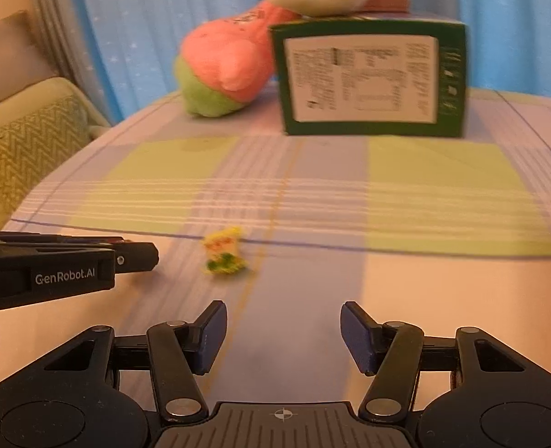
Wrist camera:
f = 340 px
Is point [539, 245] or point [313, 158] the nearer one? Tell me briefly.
Point [539, 245], I think.

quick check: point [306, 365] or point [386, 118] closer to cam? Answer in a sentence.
Point [306, 365] is closer.

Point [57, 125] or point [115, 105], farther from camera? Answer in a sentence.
Point [115, 105] is deeper.

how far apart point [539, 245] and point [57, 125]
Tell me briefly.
~124.8 cm

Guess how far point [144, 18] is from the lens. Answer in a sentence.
I'd say 88.1 cm.

